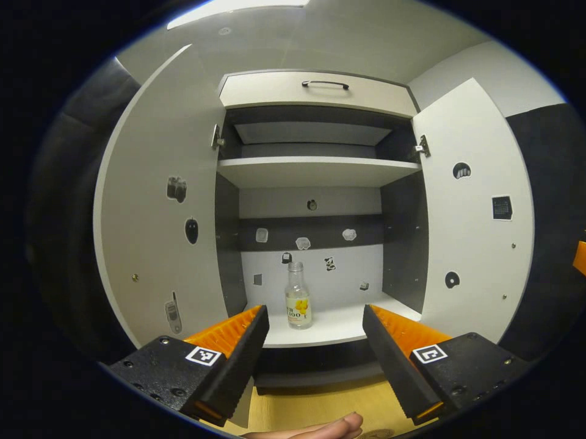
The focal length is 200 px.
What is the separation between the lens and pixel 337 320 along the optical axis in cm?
44.0

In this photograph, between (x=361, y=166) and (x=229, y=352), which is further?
(x=361, y=166)

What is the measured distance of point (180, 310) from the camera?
0.187 meters

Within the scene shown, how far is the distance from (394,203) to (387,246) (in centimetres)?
16.4

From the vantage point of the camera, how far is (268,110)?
0.399 metres

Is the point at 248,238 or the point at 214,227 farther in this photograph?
the point at 248,238

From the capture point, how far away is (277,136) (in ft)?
1.902

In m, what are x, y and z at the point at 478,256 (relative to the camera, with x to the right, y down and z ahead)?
(0.306, 0.071, 0.210)

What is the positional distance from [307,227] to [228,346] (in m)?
0.535

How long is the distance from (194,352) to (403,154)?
590mm

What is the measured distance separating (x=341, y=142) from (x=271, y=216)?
1.231ft

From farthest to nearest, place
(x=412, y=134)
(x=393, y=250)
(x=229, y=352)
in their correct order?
(x=393, y=250)
(x=412, y=134)
(x=229, y=352)

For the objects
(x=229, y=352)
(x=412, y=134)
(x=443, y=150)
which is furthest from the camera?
(x=412, y=134)

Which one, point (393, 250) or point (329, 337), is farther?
point (393, 250)

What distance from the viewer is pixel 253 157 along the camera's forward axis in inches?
25.19

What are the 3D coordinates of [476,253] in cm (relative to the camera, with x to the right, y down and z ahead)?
(30.5, 6.6, 21.5)

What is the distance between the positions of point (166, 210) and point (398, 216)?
22.04 inches

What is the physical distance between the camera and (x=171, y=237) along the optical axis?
0.202 m

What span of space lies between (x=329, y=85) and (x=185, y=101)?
356mm

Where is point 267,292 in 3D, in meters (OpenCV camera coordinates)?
(-0.089, 0.275, 0.602)

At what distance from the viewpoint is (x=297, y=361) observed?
45.8 centimetres

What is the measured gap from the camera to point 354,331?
368 millimetres

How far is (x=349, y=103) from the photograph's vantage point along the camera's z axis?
37.0 cm
